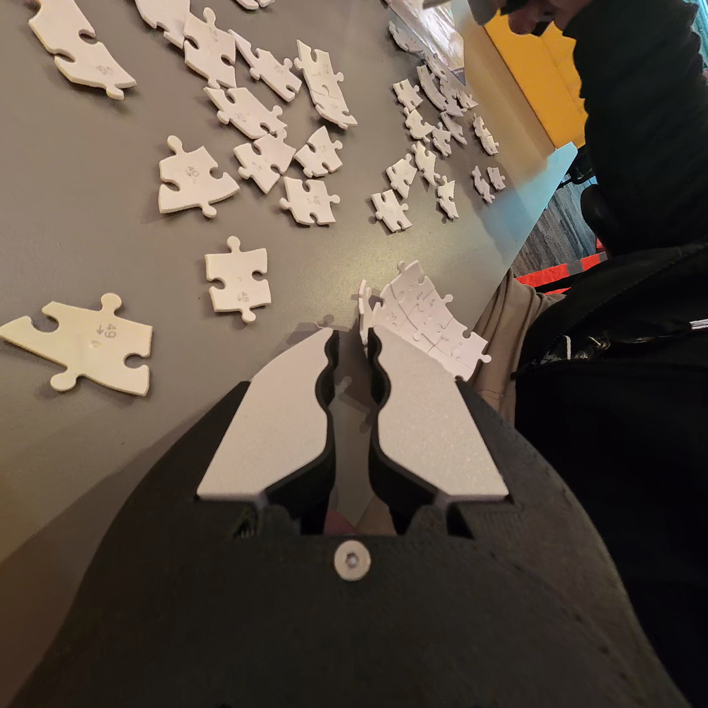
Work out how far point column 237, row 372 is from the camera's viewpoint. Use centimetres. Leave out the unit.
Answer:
12.6
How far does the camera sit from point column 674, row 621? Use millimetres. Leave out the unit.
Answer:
167
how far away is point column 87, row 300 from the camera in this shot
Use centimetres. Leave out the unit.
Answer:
10.3
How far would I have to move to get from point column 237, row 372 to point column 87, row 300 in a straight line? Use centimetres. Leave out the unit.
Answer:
5.5
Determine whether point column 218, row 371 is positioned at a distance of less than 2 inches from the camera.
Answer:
No
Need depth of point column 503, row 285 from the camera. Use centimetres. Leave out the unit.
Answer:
36.3
